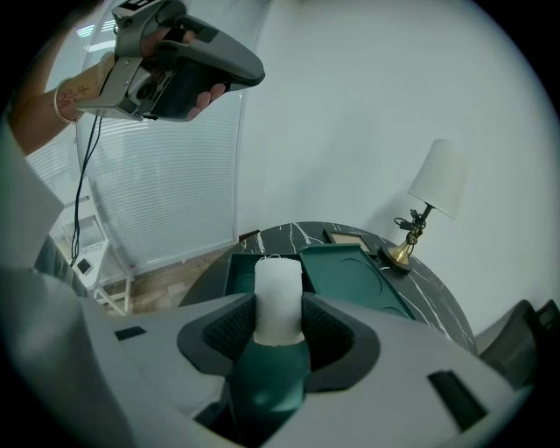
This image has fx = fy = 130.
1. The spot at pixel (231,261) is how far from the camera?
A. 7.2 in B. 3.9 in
A. 7.2 in
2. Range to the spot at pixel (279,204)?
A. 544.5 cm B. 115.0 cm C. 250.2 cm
B. 115.0 cm
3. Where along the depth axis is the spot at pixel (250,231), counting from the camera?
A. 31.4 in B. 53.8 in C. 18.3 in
B. 53.8 in
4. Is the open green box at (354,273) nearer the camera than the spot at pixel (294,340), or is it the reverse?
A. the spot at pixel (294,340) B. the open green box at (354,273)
A. the spot at pixel (294,340)
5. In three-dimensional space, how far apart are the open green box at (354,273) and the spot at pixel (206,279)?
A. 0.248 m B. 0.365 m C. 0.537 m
A. 0.248 m
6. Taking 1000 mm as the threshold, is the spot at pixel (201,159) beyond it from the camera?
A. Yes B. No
B. No
